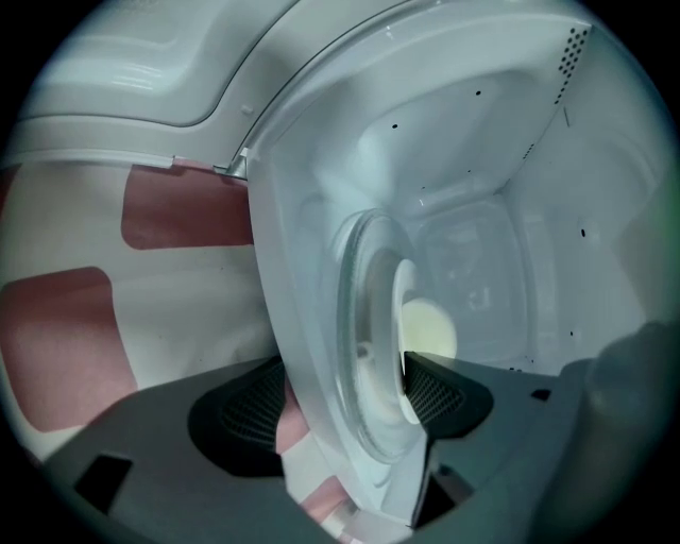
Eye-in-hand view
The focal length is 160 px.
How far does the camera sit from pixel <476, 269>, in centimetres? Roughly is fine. Pixel <476, 269> sits about 21 centimetres away.
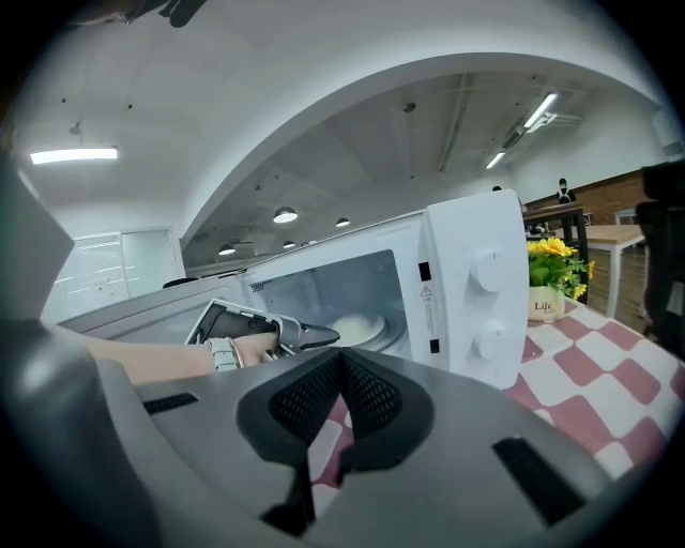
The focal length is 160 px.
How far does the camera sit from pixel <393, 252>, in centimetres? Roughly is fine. Pixel <393, 252> sits about 19 centimetres away.
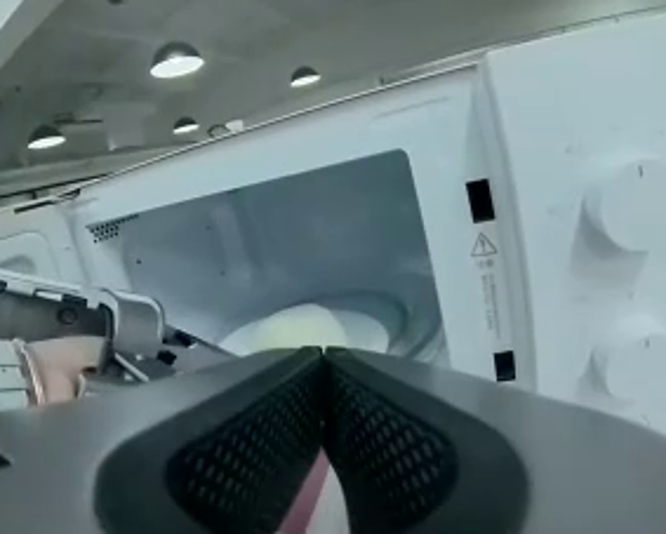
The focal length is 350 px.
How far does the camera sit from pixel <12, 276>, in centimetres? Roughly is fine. Pixel <12, 276> sits about 15 centimetres away.
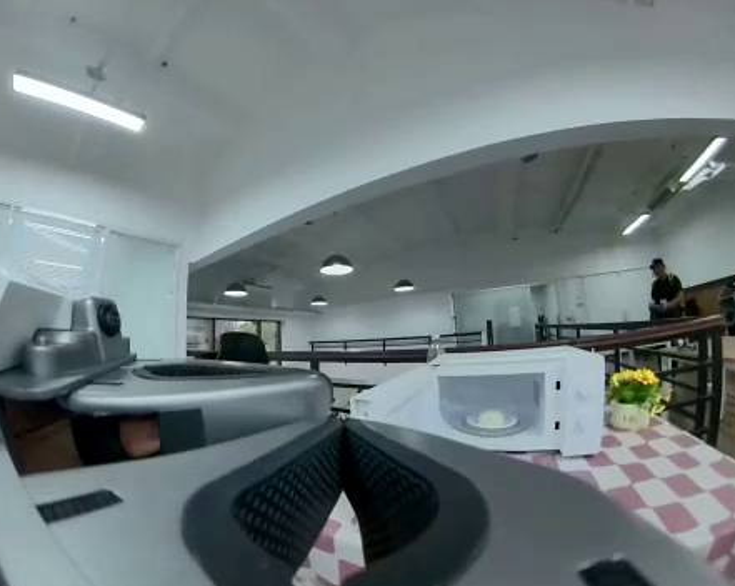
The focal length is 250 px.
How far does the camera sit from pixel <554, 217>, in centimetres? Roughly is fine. Pixel <554, 217> sits about 423 centimetres away.
